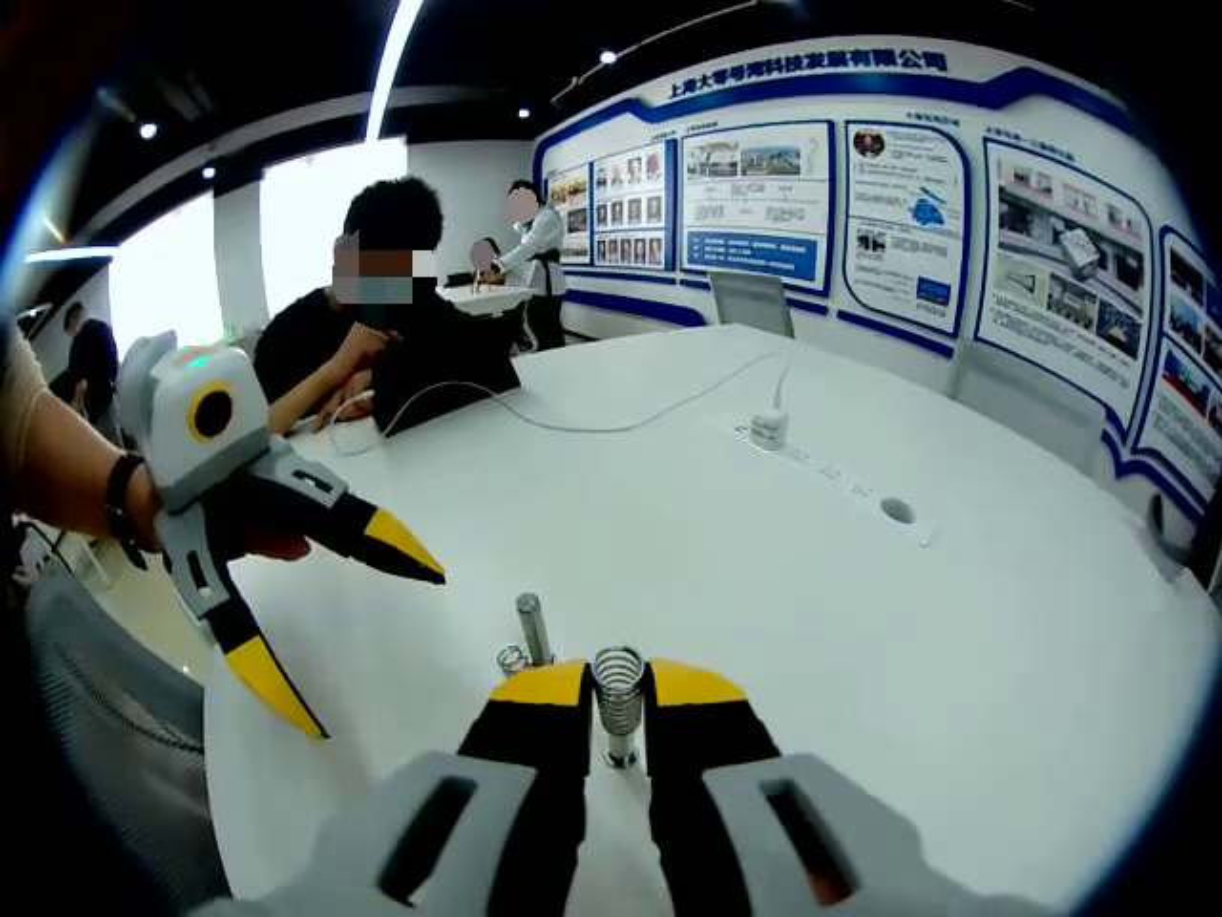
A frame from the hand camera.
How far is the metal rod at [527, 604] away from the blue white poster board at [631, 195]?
approx 346.0 centimeters
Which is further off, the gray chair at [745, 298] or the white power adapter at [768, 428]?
It's the gray chair.
